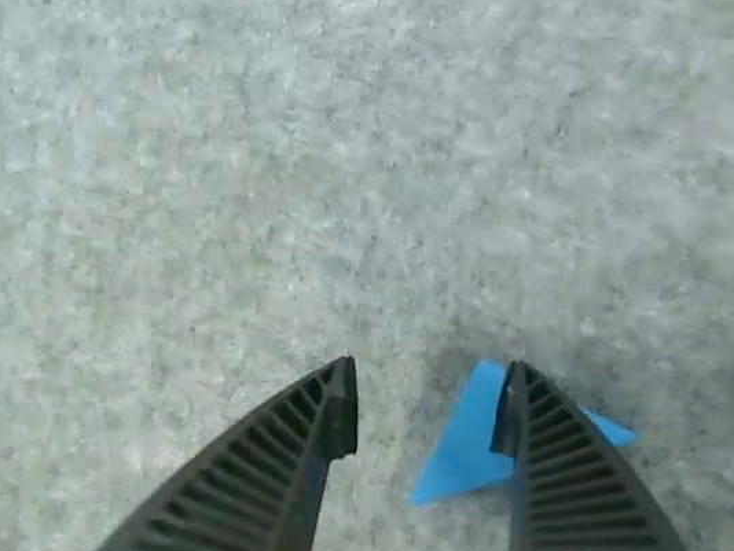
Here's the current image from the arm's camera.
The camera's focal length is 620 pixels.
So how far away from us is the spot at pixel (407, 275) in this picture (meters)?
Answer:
0.151 meters
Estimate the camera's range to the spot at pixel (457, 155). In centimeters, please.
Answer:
15.5 centimeters
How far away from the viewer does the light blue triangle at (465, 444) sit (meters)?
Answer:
0.127 meters
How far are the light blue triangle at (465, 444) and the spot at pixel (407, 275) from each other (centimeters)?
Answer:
4.4 centimeters
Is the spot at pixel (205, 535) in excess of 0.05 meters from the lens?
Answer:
yep
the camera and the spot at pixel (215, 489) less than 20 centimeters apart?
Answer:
yep
